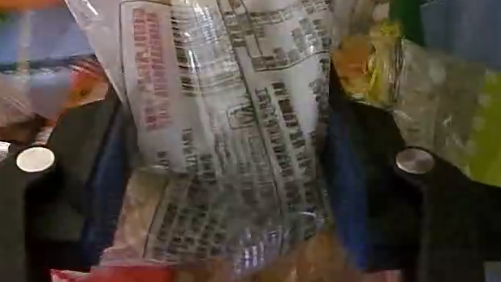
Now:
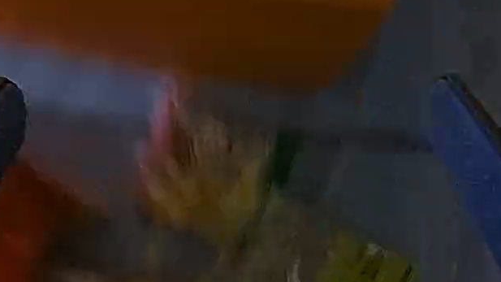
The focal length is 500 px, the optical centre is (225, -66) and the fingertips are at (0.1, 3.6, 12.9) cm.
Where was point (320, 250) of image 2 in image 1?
[470, 96]
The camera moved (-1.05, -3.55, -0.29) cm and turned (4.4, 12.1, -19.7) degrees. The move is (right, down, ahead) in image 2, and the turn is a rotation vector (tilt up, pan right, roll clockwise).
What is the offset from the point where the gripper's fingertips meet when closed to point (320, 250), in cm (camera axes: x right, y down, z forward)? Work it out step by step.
Same point in image 1: (470, 96)
Lens distortion: too large to triangulate
Depth by eye ≈ 18.0 cm
Right of the camera ≈ 4.1 cm
Down from the camera ≈ 13.5 cm
From the fingertips = (right, down, depth) − fingertips = (4.1, 13.5, 18.0) − (0.1, 3.6, 12.9) = (4.0, 9.9, 5.1) cm
Between the fingers? no
